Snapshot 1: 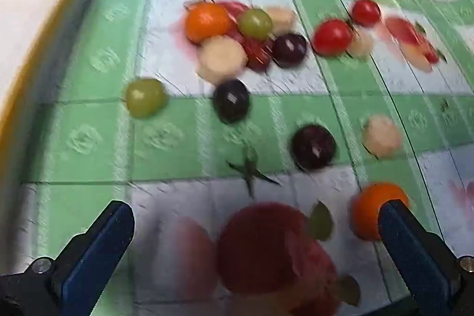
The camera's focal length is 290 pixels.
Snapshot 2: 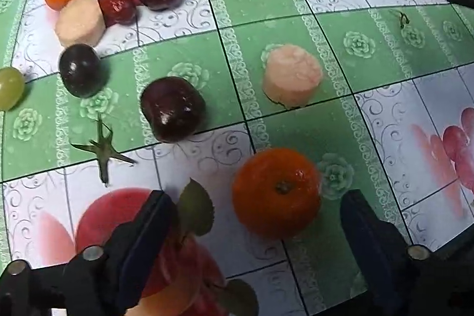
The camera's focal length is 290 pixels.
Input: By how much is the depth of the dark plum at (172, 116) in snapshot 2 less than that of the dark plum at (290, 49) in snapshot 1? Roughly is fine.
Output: 9 centimetres
